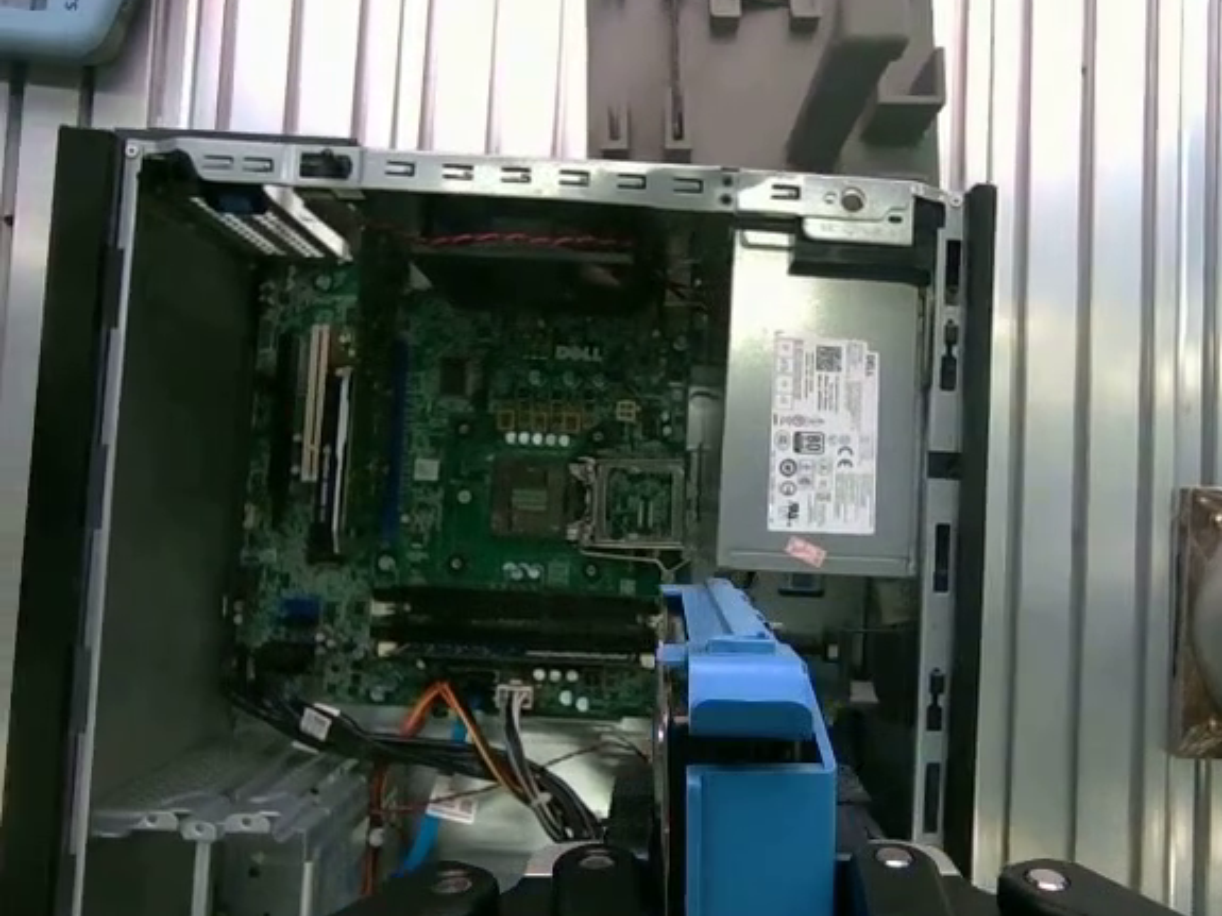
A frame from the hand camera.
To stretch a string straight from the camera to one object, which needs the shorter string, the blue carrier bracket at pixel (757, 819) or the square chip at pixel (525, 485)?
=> the blue carrier bracket
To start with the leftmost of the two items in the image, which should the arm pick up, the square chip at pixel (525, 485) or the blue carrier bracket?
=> the square chip
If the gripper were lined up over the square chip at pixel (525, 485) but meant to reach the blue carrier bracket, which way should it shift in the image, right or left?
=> right
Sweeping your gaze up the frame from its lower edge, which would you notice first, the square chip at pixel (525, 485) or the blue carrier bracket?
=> the blue carrier bracket
